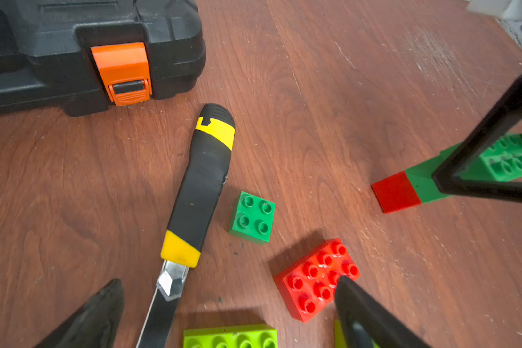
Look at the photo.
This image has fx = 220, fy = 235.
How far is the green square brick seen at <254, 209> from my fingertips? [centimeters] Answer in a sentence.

The Euclidean distance from the gripper fingertips to the green square brick seen at <254, 209> is 8.7 centimeters.

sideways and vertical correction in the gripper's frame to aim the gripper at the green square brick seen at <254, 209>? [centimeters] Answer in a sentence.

Aligning the claw with the green square brick seen at <254, 209> in the gripper's own frame takes 1.8 centimeters to the right and 2.6 centimeters down.

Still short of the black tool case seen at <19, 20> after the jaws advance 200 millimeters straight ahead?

No

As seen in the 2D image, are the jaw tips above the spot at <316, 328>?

Yes.

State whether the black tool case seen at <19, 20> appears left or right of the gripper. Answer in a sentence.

Compared with the jaws, the black tool case seen at <19, 20> is off to the left.

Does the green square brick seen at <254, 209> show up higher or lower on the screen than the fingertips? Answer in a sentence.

The green square brick seen at <254, 209> is higher in the photo.

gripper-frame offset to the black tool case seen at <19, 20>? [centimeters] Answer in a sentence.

The fingertips will meet the black tool case seen at <19, 20> after a gripper-frame move of 13.2 centimeters to the left, 10.1 centimeters up and 9.4 centimeters forward.

